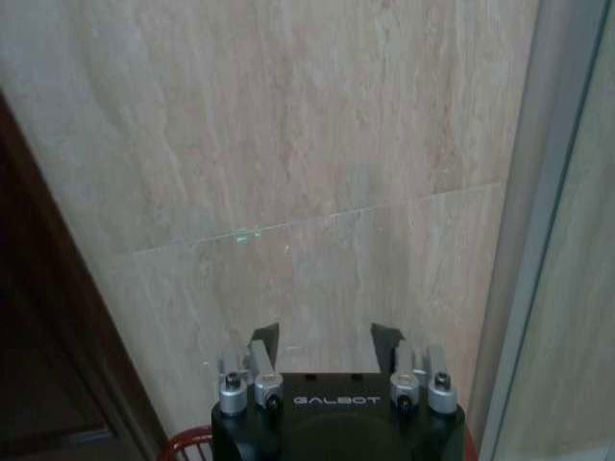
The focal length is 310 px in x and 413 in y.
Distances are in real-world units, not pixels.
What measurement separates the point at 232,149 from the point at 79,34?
153 millimetres

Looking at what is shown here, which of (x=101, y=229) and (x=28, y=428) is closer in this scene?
(x=101, y=229)

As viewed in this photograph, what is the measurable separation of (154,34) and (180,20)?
2.7 centimetres

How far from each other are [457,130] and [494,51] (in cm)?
6.5

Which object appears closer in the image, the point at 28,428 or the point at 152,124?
the point at 152,124

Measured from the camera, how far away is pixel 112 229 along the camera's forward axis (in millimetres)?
372

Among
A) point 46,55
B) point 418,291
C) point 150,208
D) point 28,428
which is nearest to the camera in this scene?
point 46,55

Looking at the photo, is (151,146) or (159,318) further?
(159,318)

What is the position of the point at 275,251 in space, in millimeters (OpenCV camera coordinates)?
(-46, 15, 396)

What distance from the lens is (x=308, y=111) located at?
32.5 cm

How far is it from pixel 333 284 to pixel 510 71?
270mm

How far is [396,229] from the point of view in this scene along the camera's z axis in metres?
0.401

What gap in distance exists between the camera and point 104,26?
282mm

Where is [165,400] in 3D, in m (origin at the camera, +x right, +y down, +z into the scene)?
(-0.233, 0.199, 0.495)

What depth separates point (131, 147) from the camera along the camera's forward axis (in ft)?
1.083

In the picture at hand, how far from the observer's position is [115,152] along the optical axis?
0.331 meters

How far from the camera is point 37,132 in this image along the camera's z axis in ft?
1.028

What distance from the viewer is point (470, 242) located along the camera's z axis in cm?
42.0

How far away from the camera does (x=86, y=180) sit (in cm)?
34.1

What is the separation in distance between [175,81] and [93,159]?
118 mm

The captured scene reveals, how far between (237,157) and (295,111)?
2.88 inches

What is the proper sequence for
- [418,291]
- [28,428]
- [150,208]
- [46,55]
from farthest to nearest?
[28,428] → [418,291] → [150,208] → [46,55]

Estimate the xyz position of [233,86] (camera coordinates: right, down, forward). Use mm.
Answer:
(-77, -110, 310)
